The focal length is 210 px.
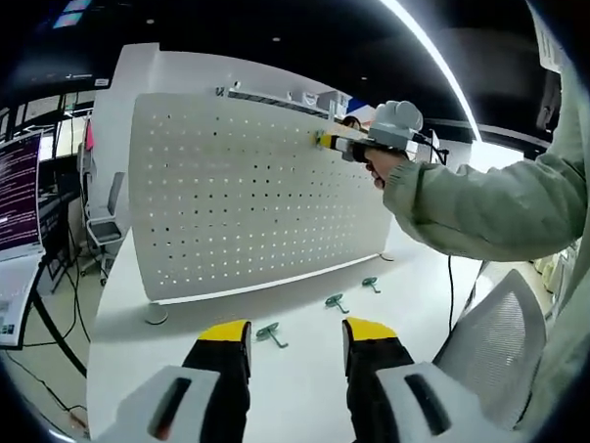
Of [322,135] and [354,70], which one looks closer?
[322,135]

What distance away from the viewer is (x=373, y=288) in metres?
0.47

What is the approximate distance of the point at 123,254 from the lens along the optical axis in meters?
0.44

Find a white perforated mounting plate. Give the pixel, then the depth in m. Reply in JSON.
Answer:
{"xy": [252, 200], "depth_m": 0.367}

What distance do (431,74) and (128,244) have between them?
402.9cm

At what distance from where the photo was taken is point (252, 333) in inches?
11.94

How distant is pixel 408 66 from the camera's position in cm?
213.8

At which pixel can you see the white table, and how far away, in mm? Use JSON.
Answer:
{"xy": [301, 376], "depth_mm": 230}

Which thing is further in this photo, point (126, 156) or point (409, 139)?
point (126, 156)

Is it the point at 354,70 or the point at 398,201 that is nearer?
the point at 398,201

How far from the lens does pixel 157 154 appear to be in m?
0.25

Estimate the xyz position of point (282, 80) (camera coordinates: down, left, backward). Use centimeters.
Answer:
(-221.4, 19.9, -271.1)

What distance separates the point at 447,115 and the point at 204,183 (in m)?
5.48

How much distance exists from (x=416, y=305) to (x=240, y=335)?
467mm

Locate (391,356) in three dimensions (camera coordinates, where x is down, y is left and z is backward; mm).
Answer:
(54, -39, -64)

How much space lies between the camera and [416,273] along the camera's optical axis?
1.851 ft

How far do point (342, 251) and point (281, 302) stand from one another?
240 millimetres

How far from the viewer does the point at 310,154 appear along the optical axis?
404 millimetres

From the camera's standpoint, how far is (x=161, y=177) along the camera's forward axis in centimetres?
26.8
